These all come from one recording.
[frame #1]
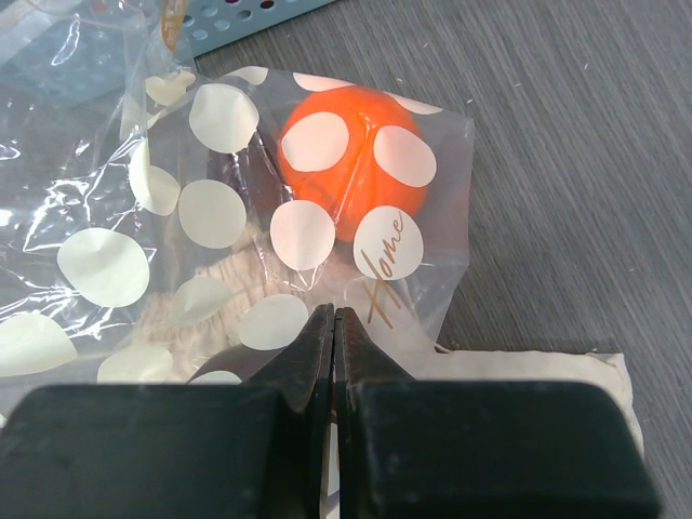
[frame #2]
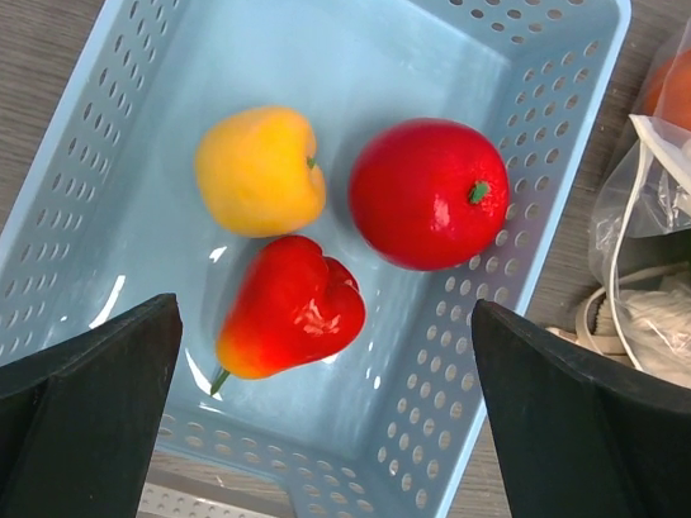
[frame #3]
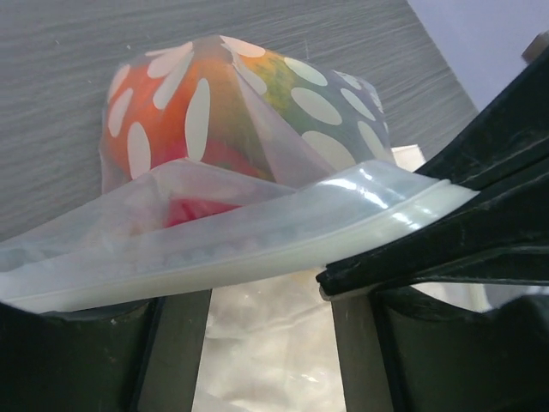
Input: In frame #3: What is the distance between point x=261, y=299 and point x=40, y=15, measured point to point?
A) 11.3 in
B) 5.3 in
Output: A
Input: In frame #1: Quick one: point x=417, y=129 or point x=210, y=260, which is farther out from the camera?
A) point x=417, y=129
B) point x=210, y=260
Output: A
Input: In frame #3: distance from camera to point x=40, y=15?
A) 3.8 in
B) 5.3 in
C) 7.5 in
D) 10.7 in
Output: D
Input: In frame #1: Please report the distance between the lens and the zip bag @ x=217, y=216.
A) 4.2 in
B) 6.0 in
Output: B
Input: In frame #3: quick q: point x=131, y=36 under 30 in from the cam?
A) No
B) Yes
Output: B
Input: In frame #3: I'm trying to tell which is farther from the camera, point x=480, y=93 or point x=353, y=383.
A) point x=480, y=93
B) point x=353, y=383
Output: A
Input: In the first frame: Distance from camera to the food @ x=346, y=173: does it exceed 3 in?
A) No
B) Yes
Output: B
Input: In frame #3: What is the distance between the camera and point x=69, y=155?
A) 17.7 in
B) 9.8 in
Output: B
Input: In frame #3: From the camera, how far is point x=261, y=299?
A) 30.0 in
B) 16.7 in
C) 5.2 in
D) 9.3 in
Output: D
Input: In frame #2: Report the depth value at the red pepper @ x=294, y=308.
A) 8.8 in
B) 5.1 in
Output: A
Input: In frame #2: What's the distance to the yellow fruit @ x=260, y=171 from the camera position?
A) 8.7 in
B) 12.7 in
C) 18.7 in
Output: A
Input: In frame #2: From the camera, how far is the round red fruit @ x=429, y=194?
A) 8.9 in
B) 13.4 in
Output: A
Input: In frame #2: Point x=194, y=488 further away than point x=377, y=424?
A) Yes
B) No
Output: B
